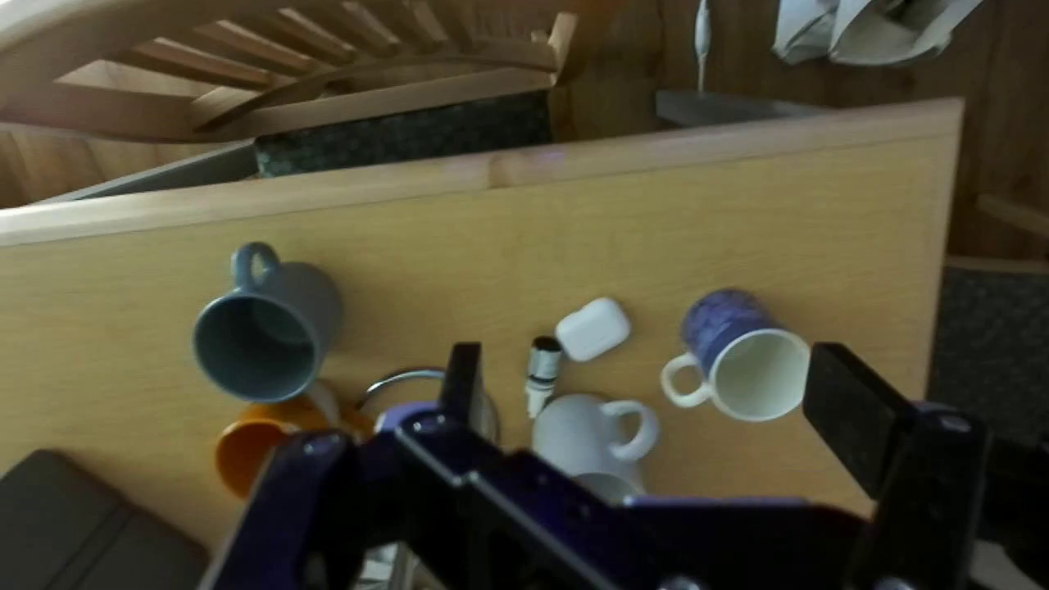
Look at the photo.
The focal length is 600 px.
Q1. How wide does the white case measure?
A1. It's about 4.4 cm across.

Q2. How long is the white case?
A2. Around 6.2 cm long.

Q3. Guess how far the white case is from the lens.
A3. The camera is 51.7 cm from the white case.

Q4. What is the depth value of the cup?
A4. Looks like 50.3 cm.

